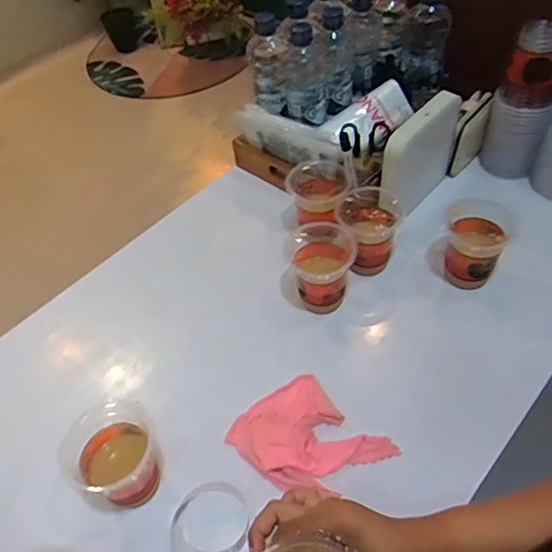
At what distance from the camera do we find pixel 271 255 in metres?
0.820

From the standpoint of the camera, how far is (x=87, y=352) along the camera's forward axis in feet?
2.445

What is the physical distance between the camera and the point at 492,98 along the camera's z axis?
2.828 ft

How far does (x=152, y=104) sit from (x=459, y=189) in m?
2.052

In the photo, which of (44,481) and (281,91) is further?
(281,91)

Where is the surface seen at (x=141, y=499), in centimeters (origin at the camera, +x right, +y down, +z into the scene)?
(-14.6, 24.2, 59.9)

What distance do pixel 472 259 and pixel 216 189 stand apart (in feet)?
1.460

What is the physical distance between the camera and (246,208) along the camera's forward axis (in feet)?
2.938

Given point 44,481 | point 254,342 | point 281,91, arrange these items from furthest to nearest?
1. point 281,91
2. point 254,342
3. point 44,481

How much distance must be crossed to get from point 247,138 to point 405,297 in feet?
1.274

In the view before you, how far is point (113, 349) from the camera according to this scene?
744 mm

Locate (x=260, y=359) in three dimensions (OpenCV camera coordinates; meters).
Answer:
(-0.020, 0.109, 0.727)

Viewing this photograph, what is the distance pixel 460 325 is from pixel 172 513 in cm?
41.7

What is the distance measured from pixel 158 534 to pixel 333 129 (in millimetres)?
591

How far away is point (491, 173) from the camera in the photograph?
3.002 ft

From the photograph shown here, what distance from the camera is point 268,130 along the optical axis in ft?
2.837

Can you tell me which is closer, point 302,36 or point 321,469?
point 321,469

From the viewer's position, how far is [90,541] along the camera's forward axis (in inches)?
22.87

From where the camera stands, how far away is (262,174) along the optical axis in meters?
0.943

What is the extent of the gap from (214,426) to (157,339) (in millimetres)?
153

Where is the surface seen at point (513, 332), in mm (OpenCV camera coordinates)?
(298, 71, 700)

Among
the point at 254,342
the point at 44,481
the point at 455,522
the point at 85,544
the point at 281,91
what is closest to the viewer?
the point at 455,522

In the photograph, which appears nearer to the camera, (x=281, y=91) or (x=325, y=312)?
(x=325, y=312)
